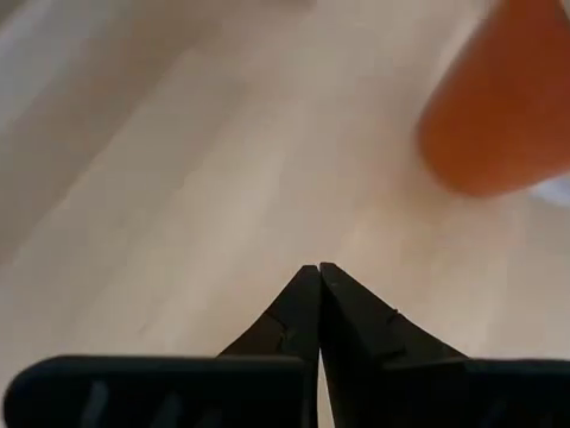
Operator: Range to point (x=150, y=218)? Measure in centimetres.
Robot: 21.5
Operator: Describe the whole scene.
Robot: A black gripper reaches in from the bottom edge over a pale, light-brown surface. A blurry orange-red object with a rounded, cylinder-like shape is at the upper right, cut off by the edge of the photo. A bit of something white shows beside it.
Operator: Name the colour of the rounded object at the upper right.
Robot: Orange-red
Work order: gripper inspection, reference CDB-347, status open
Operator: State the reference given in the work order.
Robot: The work order's reference is CDB-347.
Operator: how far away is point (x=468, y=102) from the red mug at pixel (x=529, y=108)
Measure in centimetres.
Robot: 3.4
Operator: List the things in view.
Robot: A black gripper, a pale surface, a rounded object at the upper right and a bit of something white next to it are in view.
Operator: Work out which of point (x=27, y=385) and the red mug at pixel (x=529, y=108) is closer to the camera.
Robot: point (x=27, y=385)
